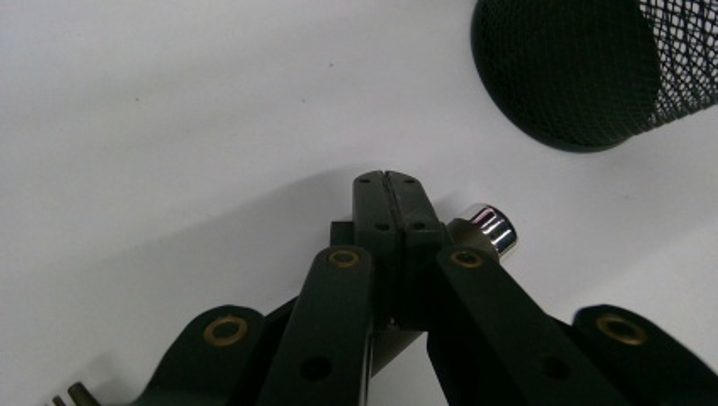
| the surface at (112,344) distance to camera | 0.097m |
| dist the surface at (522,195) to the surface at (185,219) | 0.114m |
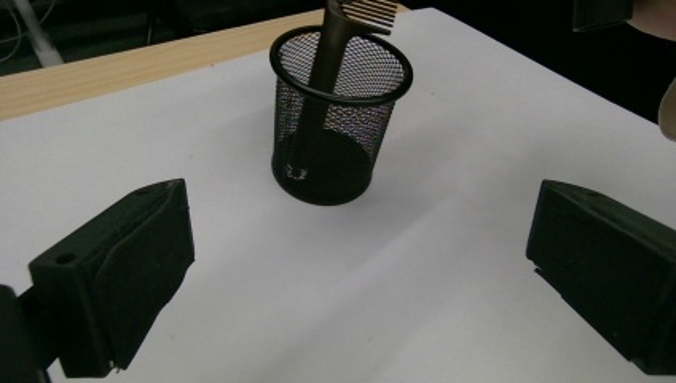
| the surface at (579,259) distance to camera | 0.074m |
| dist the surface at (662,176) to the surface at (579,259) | 0.408m |
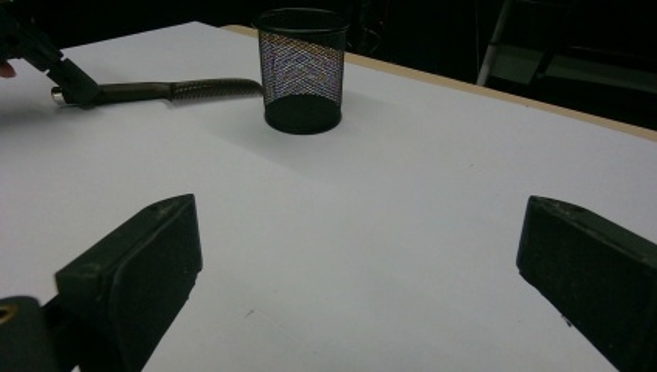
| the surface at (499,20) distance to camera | 1.450m |
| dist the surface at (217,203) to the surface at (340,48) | 0.172m |
